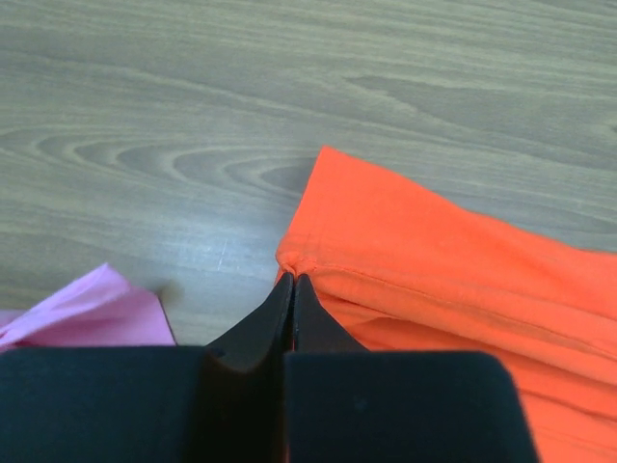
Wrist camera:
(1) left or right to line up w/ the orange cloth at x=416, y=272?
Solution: Right.
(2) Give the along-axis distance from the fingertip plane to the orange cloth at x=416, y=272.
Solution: Around 3.2 cm.
